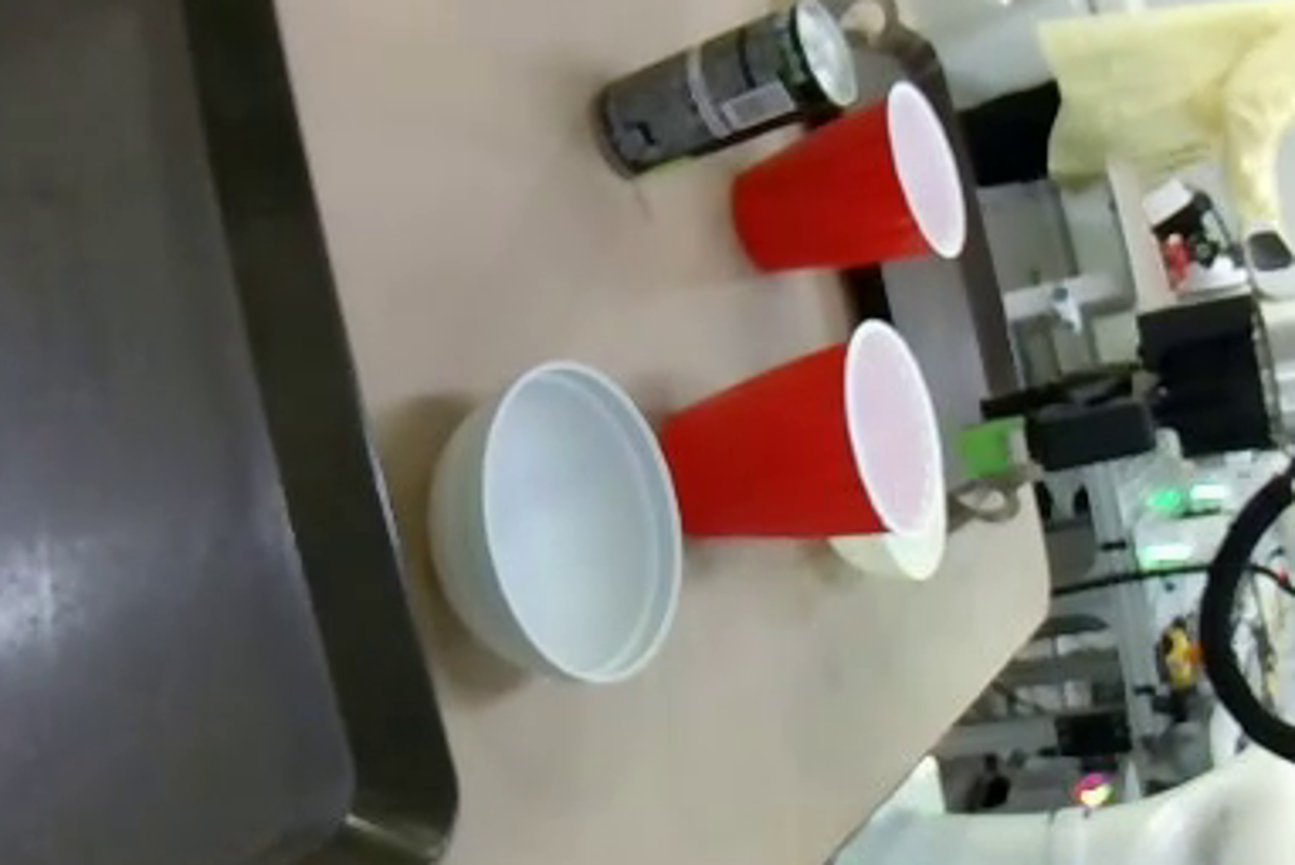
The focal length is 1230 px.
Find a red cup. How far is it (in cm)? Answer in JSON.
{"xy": [869, 191], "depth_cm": 56.4}
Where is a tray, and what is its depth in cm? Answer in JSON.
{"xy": [1, 673], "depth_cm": 28.6}
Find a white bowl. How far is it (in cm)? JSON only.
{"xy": [554, 503], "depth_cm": 46.2}
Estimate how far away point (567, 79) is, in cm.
53.4
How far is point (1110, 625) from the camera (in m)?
2.312
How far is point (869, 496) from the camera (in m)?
0.477
